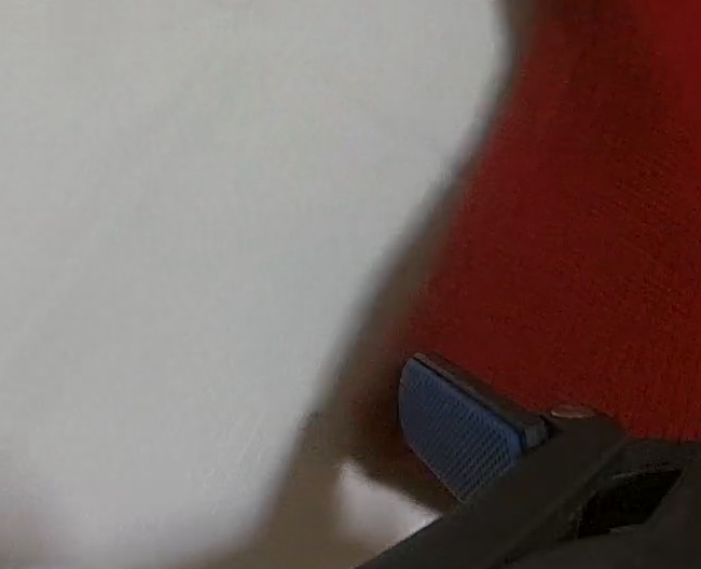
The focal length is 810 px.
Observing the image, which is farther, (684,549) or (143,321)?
(143,321)

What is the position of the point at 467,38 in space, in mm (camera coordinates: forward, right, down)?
(250, 40, -77)

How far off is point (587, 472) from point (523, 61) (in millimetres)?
188

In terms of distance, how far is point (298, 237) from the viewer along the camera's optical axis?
0.650ft

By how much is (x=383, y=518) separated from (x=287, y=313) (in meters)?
0.055

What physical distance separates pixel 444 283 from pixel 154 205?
0.076m

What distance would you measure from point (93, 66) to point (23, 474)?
0.101 metres

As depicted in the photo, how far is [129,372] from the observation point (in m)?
0.169

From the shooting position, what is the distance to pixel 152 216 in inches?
7.17

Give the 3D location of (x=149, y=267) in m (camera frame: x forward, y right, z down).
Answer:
(0.178, -0.045, -0.004)

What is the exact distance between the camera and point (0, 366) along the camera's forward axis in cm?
15.7

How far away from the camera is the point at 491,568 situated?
74 mm

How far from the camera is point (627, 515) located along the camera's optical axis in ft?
0.314

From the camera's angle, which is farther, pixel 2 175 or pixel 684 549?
pixel 2 175

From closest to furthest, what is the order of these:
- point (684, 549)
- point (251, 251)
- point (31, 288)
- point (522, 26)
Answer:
1. point (684, 549)
2. point (31, 288)
3. point (251, 251)
4. point (522, 26)

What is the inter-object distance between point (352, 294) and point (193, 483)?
0.061m

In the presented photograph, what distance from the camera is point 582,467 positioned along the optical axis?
0.093m

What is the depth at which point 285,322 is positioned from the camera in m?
0.190

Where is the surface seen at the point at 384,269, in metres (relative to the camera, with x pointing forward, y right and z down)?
(0.207, 0.009, -0.004)

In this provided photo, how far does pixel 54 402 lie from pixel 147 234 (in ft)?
0.148

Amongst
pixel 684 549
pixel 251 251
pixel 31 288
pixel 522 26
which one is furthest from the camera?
pixel 522 26

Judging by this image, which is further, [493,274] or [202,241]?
[493,274]

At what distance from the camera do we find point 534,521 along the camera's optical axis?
82 mm
